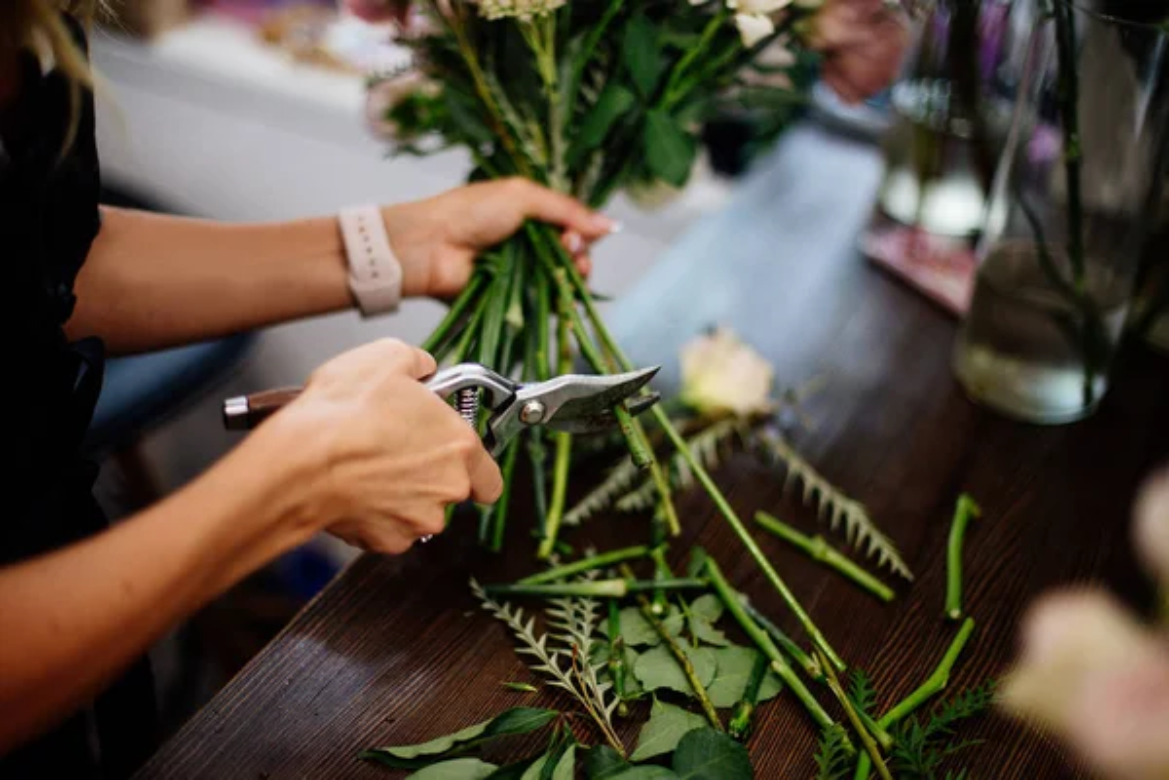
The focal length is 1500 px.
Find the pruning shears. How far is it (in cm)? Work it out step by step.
Location: (497, 402)
Endpoints: (225, 406), (657, 398)
Apparent size = √((657 - 225)² + (406 - 398)²) = 432 px
Real size ≈ 19.5 cm
Depth = focal length · real size / apparent size = 1500 · 19.5 / 432 = 67.7 cm
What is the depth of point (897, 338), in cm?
92.1
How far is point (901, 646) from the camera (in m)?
0.707
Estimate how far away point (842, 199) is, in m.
1.070
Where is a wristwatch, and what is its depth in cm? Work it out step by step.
Location: (371, 260)
Endpoints: (357, 207), (382, 312)
Apparent size = √((382 - 357)² + (312 - 207)²) = 108 px
Real size ≈ 5.8 cm
Depth = focal length · real size / apparent size = 1500 · 5.8 / 108 = 80.6 cm
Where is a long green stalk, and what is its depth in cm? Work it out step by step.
Location: (702, 472)
Endpoints: (562, 250), (838, 667)
Apparent size = √((838 - 562)² + (667 - 250)²) = 500 px
Real size ≈ 23.6 cm
Depth = focal length · real size / apparent size = 1500 · 23.6 / 500 = 70.8 cm
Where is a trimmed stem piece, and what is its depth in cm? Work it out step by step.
Location: (597, 587)
Endpoints: (486, 591), (708, 584)
Apparent size = √((708 - 486)² + (591 - 584)²) = 222 px
Real size ≈ 10.4 cm
Depth = focal length · real size / apparent size = 1500 · 10.4 / 222 = 70.3 cm
